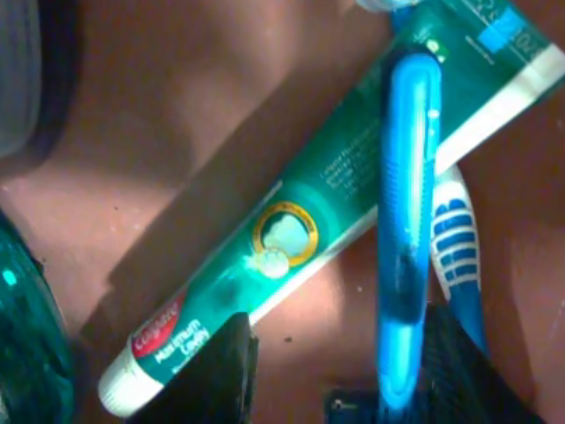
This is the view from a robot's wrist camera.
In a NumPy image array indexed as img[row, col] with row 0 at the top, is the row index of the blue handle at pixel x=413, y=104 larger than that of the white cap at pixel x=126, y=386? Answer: no
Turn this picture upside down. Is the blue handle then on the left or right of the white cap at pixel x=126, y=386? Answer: left
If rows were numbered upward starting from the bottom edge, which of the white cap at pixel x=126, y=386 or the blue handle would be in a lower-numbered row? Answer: the white cap
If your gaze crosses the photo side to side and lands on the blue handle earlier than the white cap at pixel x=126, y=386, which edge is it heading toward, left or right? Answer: left
